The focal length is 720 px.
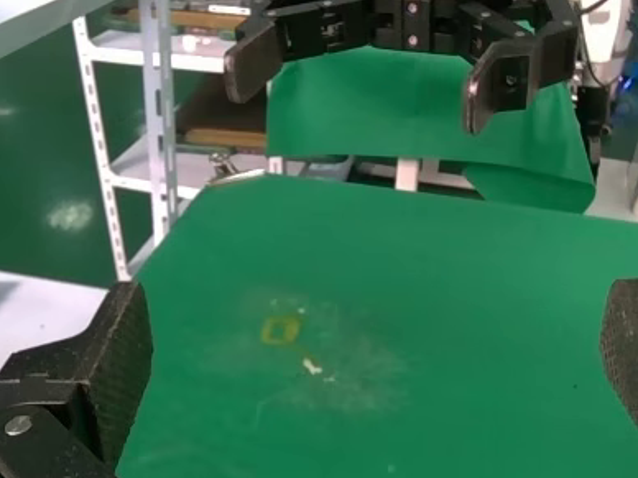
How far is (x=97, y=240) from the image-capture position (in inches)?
95.49

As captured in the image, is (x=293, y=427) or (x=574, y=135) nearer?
(x=293, y=427)

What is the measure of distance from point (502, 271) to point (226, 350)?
0.299 metres

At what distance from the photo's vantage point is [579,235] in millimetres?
796

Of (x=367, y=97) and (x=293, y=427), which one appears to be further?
(x=367, y=97)

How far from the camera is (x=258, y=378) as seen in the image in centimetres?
59.6

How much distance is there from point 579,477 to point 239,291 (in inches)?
13.49

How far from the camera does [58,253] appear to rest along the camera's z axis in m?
2.352

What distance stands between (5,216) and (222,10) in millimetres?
1360

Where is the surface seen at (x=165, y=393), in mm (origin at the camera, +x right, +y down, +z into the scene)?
(-124, 125, 577)

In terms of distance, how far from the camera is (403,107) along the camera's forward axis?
1429mm

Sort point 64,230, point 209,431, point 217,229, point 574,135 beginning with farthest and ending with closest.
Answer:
point 64,230 → point 574,135 → point 217,229 → point 209,431

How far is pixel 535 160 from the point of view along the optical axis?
1.432 m

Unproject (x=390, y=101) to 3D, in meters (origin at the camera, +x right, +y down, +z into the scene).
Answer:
(0.142, -0.274, 1.427)

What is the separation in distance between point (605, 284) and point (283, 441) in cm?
38.2

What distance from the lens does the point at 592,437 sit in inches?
21.91

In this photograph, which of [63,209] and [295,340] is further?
[63,209]

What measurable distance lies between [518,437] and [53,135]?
2.930 meters

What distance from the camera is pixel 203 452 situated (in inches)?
20.84

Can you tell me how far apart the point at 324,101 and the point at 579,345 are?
916mm

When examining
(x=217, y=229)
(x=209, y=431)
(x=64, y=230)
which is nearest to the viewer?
(x=209, y=431)

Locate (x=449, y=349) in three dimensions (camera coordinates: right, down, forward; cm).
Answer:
(11.7, 9.9, 63.7)

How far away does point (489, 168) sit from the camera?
4.809ft
